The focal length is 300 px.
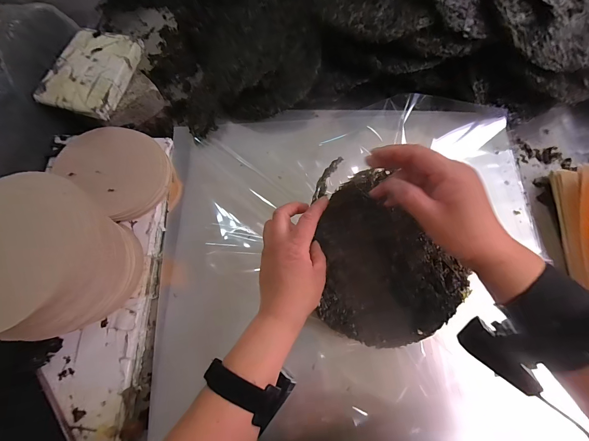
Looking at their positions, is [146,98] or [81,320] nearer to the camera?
[81,320]

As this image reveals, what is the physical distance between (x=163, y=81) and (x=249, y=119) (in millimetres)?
186

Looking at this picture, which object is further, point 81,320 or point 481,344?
point 81,320

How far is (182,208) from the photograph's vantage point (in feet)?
1.478

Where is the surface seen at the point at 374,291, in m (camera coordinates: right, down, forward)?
(0.093, 0.083, 0.348)

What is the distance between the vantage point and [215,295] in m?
0.406

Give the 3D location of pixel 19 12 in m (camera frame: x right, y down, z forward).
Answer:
(-0.387, -0.294, 0.422)

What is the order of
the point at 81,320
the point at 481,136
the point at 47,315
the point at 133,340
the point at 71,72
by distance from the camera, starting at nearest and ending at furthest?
the point at 47,315, the point at 81,320, the point at 133,340, the point at 71,72, the point at 481,136

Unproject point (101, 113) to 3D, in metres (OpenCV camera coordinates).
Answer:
(-0.273, -0.152, 0.424)

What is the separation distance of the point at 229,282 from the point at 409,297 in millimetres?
230

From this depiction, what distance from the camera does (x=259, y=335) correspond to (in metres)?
0.294

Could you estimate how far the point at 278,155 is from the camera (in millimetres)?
483

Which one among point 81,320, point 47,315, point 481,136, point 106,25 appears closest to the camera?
point 47,315

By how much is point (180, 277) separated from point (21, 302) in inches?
7.01

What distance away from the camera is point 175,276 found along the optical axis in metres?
0.410

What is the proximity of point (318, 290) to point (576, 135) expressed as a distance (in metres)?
0.556

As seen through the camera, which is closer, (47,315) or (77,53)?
(47,315)

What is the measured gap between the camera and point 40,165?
1.426ft

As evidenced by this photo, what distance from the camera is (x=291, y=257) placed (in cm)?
30.6

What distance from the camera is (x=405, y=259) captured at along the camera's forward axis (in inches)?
13.93

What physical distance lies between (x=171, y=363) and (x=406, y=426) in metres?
0.323

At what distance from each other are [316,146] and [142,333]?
382mm

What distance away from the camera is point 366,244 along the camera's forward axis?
36.6 centimetres
